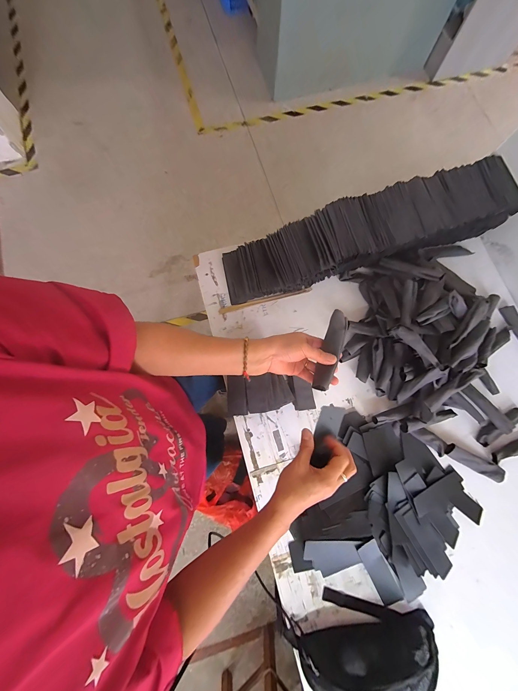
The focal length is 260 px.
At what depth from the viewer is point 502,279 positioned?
0.741 metres

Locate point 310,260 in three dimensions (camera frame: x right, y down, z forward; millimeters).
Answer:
(131, -217, 652)

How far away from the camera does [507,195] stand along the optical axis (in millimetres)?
667

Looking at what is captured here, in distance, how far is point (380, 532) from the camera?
58.6cm

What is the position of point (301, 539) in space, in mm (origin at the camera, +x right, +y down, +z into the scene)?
(95, 437, 575)

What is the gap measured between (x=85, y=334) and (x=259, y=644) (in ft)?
5.379

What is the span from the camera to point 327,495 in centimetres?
37.4

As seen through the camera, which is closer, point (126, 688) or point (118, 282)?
point (126, 688)

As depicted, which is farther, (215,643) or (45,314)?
(215,643)

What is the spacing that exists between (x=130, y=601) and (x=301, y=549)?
1.505ft

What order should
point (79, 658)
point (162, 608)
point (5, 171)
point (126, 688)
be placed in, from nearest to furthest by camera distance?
1. point (79, 658)
2. point (126, 688)
3. point (162, 608)
4. point (5, 171)

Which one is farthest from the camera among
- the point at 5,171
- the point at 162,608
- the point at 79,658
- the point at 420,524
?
the point at 5,171

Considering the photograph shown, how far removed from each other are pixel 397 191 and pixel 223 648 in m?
1.929

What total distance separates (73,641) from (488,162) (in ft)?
3.761

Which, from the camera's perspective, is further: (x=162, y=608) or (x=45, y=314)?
(x=162, y=608)

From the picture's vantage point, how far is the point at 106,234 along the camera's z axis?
76.15 inches

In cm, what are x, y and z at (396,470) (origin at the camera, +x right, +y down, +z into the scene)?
(33.0, 30.0, 61.3)

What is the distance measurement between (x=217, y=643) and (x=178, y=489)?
144.3cm

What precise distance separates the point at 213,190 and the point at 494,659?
2.479m

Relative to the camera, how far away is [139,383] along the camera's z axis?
0.357m

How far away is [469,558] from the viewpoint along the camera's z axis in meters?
0.936

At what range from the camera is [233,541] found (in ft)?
1.228

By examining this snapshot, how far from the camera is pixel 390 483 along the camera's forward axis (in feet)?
2.036
